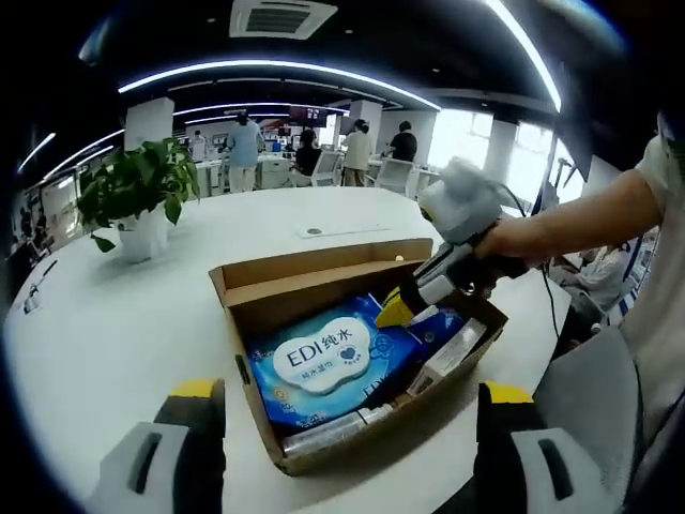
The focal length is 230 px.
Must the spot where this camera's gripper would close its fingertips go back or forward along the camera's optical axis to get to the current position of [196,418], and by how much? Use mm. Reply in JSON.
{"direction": "back", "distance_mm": 69}

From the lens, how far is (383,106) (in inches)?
197.21

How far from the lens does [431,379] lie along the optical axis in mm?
200

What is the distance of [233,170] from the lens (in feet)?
7.170

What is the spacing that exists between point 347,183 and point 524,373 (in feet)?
11.144

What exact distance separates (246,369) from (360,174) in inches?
133.63

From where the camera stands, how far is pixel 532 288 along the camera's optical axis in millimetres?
509

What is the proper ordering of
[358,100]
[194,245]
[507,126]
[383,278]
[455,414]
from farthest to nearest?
[358,100]
[507,126]
[194,245]
[383,278]
[455,414]

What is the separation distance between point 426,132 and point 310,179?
394.9 cm

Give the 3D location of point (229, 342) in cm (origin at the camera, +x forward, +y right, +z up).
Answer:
(26.3, -16.7, -8.4)

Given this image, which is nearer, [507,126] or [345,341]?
[345,341]

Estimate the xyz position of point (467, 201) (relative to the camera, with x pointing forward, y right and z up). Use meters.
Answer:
(0.179, 0.104, 0.072)

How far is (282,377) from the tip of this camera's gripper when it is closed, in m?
0.112

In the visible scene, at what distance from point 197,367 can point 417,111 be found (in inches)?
254.04

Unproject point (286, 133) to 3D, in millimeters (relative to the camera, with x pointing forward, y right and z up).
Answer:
(4866, -1782, 3886)

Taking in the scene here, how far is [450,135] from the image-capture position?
4065 millimetres

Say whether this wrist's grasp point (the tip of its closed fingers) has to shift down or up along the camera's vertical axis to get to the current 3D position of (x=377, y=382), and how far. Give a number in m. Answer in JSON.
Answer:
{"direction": "down", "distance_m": 0.050}

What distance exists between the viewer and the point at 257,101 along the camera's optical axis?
422.1cm

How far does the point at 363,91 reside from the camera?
13.293 feet

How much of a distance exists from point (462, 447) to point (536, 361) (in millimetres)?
235

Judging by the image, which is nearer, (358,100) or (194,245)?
(194,245)

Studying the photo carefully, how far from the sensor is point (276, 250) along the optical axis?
1.585 ft

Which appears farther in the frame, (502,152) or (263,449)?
(502,152)

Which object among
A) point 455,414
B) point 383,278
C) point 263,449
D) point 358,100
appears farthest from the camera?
point 358,100

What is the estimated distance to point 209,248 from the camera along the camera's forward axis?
455 millimetres

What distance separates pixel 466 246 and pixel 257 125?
9.355 feet

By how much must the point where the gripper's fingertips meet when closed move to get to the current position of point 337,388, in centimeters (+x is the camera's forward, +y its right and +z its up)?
(7.5, -1.3, -5.4)
